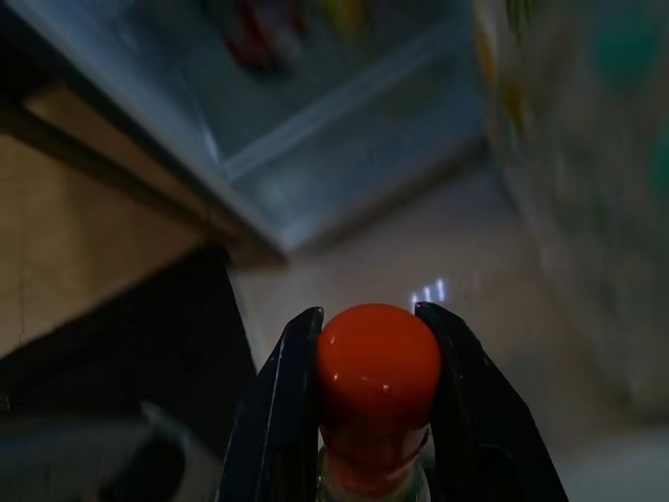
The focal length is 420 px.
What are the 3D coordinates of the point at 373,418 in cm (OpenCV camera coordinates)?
(0.7, 3.2, 7.7)

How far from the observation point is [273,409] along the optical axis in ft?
0.24

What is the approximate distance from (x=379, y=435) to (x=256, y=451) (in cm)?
2.6

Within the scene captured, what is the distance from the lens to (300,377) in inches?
3.08

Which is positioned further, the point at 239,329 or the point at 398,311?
the point at 239,329

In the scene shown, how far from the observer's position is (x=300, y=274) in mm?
873

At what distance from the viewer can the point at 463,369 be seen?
0.08 metres

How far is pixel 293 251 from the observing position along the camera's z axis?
0.84 meters

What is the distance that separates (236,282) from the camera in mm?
916

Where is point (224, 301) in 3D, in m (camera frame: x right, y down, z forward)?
(-0.237, 0.119, 0.909)

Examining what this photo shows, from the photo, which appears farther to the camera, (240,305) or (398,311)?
(240,305)

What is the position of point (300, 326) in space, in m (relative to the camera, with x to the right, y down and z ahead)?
(-0.007, 0.017, 0.092)

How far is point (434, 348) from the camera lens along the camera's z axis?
0.275ft

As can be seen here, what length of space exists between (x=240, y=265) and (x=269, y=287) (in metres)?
0.09

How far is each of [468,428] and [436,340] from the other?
0.069ft

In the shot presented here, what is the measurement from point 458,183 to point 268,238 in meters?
0.39

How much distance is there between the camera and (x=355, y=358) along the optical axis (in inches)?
3.10

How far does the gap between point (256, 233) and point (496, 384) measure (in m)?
0.71

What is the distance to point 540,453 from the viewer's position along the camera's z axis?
0.219 feet
